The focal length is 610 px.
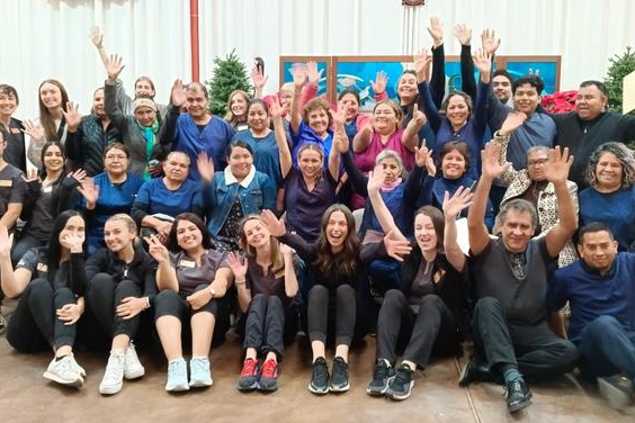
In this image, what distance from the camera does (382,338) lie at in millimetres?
2900

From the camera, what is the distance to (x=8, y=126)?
4305mm

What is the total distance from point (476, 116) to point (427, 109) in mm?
320

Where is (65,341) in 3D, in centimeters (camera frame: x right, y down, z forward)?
(-121, 62, 291)

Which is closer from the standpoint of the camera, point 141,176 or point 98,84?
point 141,176

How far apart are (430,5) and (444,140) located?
3970 mm

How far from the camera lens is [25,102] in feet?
26.1

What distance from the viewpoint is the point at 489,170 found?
2.78m

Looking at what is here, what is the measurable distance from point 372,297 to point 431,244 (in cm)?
51

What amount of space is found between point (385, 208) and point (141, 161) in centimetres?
182

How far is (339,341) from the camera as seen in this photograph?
2963 mm

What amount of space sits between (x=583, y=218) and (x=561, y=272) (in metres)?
0.58

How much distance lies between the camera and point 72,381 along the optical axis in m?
2.78

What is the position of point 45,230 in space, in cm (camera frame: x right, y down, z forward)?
(-168, 11, 374)

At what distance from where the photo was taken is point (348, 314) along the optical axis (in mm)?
3023

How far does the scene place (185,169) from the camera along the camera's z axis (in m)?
3.68

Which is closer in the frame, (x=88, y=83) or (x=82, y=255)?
(x=82, y=255)

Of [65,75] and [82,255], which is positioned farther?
[65,75]

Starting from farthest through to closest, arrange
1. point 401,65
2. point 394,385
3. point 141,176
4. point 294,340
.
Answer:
point 401,65 > point 141,176 > point 294,340 > point 394,385

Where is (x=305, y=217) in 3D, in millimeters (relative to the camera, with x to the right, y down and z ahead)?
(-71, 37, 3658)

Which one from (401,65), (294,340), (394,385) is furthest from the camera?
(401,65)

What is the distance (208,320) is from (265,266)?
1.41 feet

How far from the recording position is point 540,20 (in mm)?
7032
